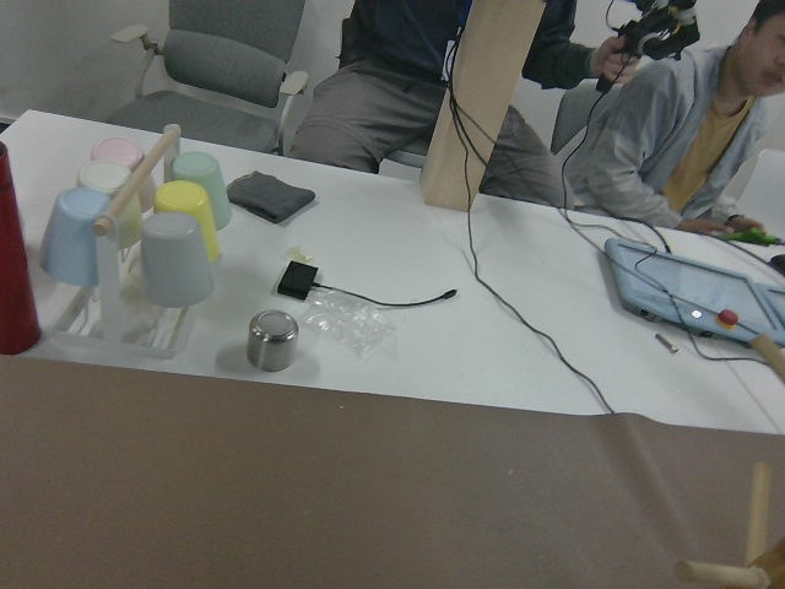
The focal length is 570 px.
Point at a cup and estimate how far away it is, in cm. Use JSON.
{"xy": [194, 166], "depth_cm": 68.8}
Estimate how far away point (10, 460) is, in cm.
41.2
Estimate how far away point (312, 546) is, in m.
0.418
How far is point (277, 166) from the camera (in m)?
1.100
